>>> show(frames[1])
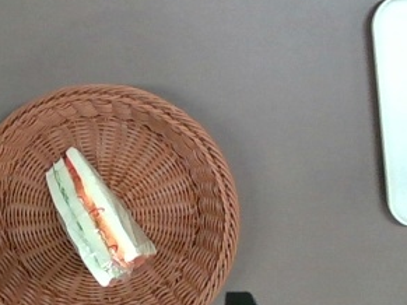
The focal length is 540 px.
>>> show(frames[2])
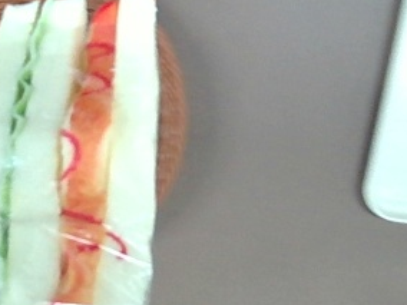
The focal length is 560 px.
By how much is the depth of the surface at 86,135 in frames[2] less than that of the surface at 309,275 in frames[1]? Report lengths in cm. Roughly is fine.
52

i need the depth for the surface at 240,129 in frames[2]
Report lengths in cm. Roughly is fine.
55

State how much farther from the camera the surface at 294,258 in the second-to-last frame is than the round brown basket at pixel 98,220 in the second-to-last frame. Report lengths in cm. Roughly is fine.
14

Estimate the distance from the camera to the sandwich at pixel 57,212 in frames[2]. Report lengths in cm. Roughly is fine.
14

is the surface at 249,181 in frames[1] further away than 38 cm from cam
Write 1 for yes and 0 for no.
1

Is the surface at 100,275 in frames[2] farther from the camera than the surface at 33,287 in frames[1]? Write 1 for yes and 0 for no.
0

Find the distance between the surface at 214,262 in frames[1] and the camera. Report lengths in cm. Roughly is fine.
60

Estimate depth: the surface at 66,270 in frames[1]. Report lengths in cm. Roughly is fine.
61

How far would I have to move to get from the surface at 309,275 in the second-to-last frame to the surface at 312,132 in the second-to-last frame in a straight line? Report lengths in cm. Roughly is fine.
17

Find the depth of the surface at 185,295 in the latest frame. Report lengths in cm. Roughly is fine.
61

